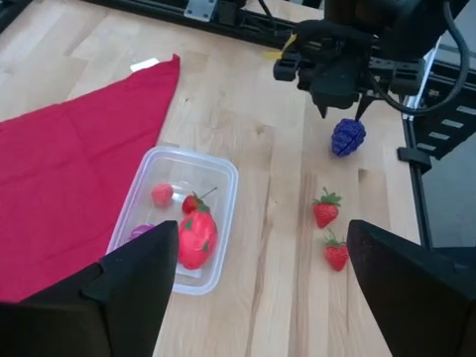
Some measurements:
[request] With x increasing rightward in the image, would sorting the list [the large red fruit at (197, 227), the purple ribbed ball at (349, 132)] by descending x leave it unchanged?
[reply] no
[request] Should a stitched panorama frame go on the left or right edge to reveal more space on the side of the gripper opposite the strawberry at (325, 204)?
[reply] left
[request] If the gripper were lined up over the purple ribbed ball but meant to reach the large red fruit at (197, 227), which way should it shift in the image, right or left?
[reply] left
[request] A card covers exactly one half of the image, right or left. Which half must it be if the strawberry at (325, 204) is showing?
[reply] left
